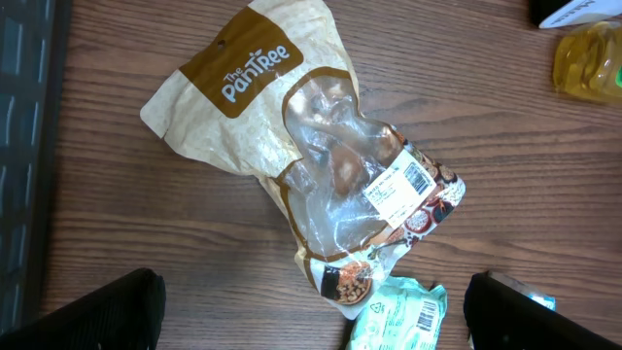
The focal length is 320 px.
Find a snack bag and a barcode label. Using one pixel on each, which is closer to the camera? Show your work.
Snack bag: pixel (251, 111), depth ≈ 20.0 cm
Barcode label: pixel (429, 310), depth ≈ 26.4 cm
Compare the depths: 20.0 < 26.4
Closer: snack bag
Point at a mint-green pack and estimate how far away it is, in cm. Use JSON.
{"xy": [402, 314], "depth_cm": 25.9}
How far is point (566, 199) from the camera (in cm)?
30.5
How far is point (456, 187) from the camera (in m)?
0.252
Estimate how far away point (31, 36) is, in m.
0.169
